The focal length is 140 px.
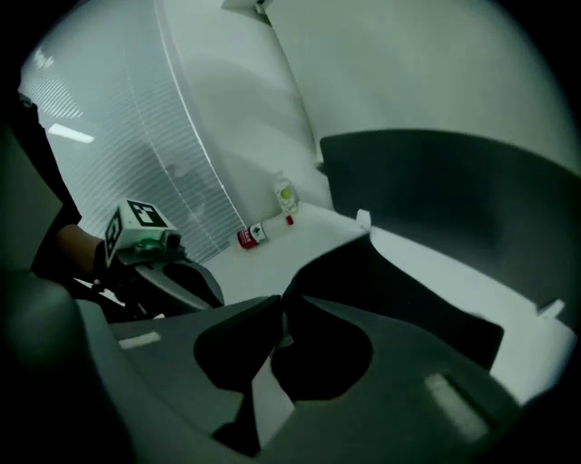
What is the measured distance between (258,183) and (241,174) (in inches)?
2.98

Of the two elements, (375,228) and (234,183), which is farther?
(234,183)

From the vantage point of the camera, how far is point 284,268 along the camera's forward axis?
0.348 meters

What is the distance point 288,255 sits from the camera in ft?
1.259

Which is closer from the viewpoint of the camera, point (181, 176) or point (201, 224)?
point (181, 176)

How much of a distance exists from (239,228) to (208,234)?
0.128m

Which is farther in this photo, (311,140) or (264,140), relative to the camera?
(311,140)

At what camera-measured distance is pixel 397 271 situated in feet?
0.761

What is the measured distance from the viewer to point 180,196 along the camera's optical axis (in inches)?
15.89

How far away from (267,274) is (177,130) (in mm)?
552

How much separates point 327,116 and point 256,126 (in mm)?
260

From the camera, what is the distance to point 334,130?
1.370 feet

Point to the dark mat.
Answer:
[399,291]

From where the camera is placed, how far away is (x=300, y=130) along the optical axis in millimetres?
511

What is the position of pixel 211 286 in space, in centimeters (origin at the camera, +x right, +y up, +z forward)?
(-9.9, -7.3, 15.2)

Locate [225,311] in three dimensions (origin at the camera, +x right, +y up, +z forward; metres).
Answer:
(-0.039, -0.051, 0.073)

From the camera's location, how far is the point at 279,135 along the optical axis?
1.582 ft

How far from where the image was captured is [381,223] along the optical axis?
0.310 m
